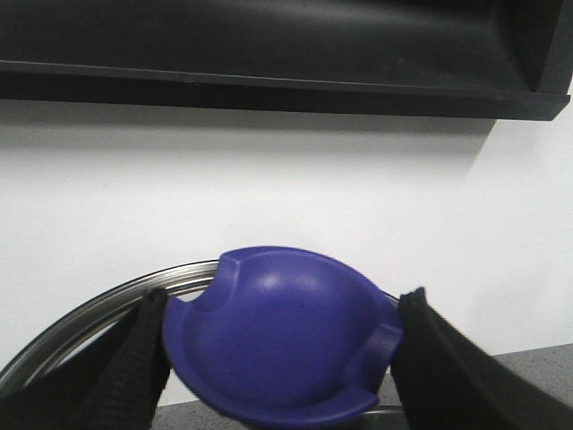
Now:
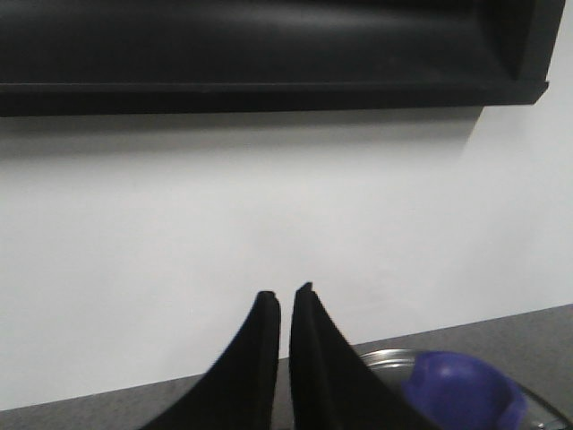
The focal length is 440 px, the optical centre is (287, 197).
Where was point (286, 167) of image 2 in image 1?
[278, 174]
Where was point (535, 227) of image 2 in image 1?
[544, 256]
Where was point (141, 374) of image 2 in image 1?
hidden
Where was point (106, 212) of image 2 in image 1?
[71, 213]
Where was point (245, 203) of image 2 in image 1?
[230, 212]
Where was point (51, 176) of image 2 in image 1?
[9, 168]
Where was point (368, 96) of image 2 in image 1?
[373, 98]
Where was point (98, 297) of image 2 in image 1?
[56, 309]
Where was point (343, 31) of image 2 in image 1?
[348, 26]
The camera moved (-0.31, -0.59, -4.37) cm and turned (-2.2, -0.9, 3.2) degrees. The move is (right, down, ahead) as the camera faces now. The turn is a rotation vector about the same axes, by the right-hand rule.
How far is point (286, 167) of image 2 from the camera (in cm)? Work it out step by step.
Match in image 1: (278, 174)
Lens distortion: small
With the camera's turn undone = (278, 174) rotated by (2.2, 0.9, -3.2) degrees = (283, 157)
Shift in y = 157 − 167 = -10 px
Pixels from centre = 157 − 197 = -40 px
Depth = (focal length × move down − pixels from centre × move ahead) ÷ shift = (440 × (-0.59) − (-40) × (-4.37)) ÷ (-10) = (-259.6 − 174.8) ÷ (-10) = -434.4 ÷ (-10) = 43.4 cm
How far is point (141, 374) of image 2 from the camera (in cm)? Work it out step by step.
Match in image 1: hidden, so can't triangulate
Depth by eye ≈ 46.6 cm
